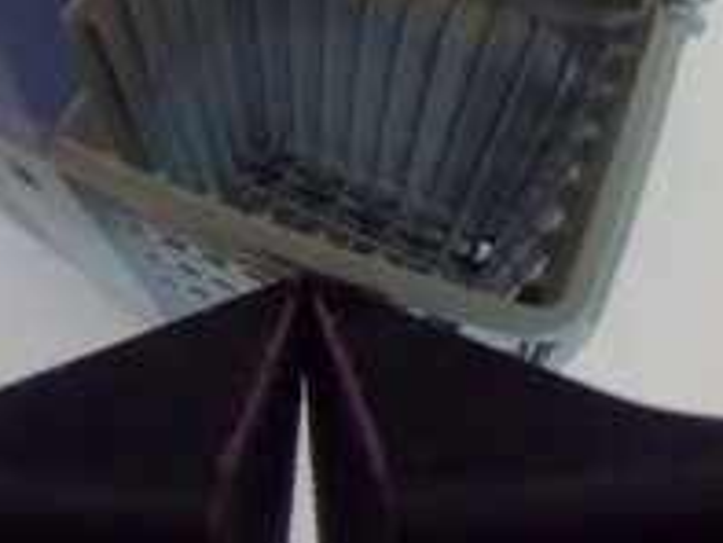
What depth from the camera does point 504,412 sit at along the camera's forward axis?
63 mm

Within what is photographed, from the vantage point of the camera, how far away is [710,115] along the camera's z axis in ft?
0.773

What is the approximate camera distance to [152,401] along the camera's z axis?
6.3cm

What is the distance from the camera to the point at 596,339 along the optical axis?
0.214m

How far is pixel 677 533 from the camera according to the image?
46 mm

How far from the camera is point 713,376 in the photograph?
213mm

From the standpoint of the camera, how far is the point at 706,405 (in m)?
0.210
